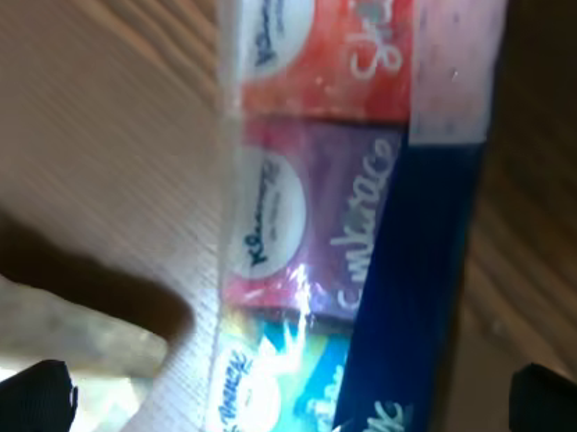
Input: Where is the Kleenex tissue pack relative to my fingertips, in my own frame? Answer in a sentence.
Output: Go 0.019 meters right, 0.062 meters up and 0.051 meters forward.
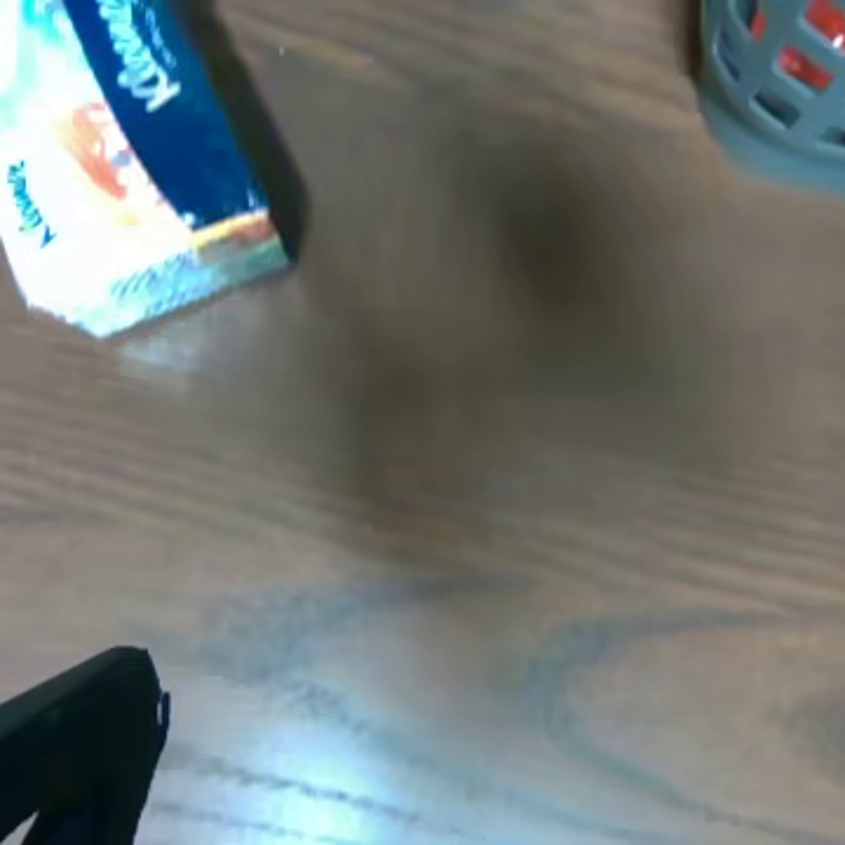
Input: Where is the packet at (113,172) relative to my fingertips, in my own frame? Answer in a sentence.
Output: Go 0.123 meters left, 0.040 meters up and 0.163 meters forward.
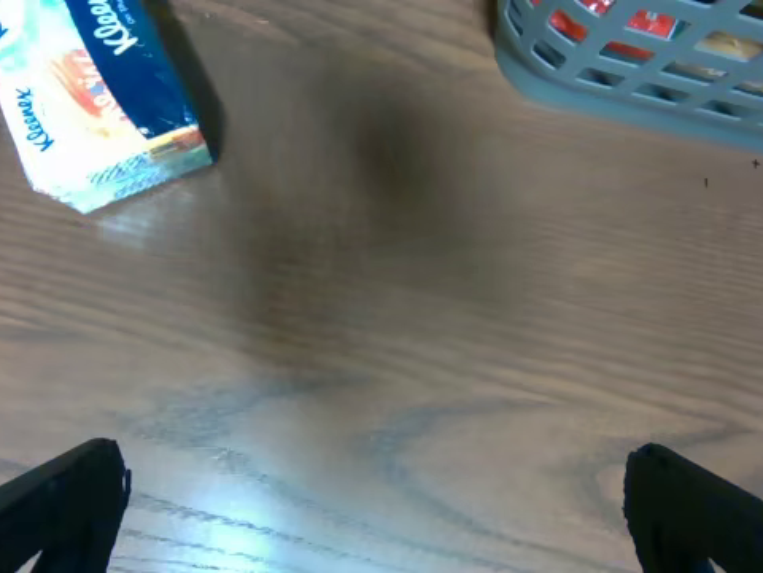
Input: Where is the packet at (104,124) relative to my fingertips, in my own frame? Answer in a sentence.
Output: Go 0.116 meters left, 0.038 meters up and 0.158 meters forward.
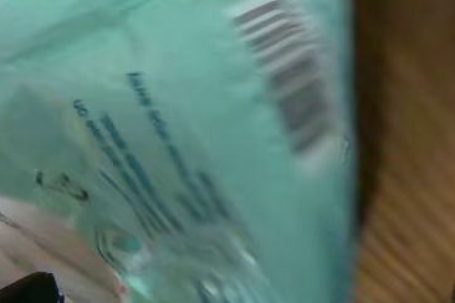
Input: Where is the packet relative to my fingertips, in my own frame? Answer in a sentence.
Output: Go 0.009 meters left, 0.059 meters up and 0.011 meters back.
